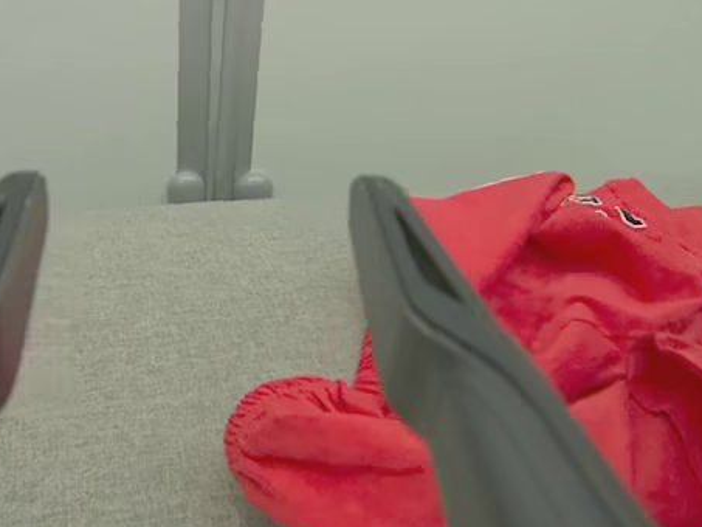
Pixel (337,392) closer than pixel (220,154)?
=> yes
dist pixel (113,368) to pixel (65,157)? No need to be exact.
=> ~465 millimetres
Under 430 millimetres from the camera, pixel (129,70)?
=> no
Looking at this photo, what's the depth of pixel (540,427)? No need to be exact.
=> ~77 millimetres
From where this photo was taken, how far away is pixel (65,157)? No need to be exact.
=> ~716 millimetres
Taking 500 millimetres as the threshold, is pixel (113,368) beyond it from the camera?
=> no
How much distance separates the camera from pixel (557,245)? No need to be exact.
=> ~370 millimetres
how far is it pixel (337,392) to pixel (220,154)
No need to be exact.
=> ~542 millimetres
